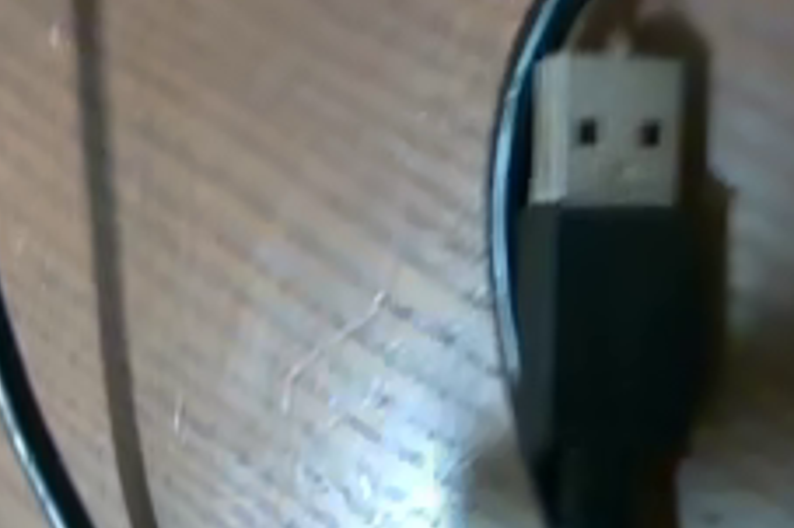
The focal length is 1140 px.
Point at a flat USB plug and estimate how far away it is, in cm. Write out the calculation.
Position in the image: (617, 176)
Endpoints: (521, 304), (703, 307)
Size in the image = √((703 − 521)² + (307 − 304)²) = 182 px
Physical size ≈ 1.6 cm
Depth = focal length × physical size ÷ size in the image = 1140 × 1.6 ÷ 182 = 10.0 cm
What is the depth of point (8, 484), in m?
0.16
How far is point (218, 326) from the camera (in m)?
0.13
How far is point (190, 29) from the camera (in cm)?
12.4
